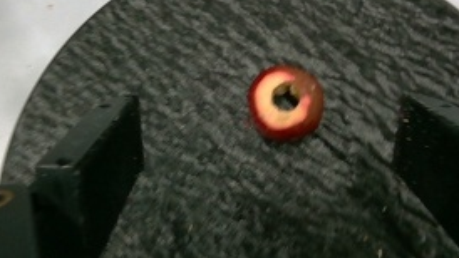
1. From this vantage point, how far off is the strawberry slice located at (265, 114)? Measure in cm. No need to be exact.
Maybe 13 cm.
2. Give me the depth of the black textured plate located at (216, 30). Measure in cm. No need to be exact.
About 16 cm from the camera.
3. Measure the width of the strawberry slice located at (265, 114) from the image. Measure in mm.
roughly 27 mm
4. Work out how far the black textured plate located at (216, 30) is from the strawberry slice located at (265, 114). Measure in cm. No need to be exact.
5 cm
